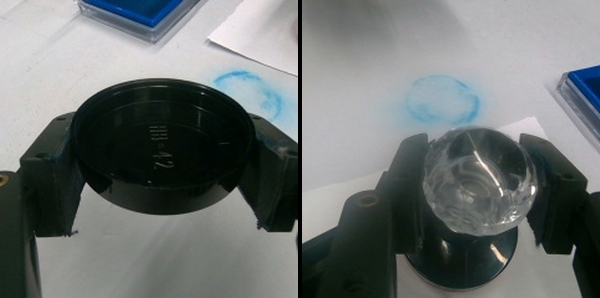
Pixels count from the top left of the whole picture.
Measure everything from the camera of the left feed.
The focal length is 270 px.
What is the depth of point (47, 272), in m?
0.136
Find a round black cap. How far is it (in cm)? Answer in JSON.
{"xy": [161, 145], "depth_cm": 10.2}
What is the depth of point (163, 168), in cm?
9.6
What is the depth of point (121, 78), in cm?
19.9
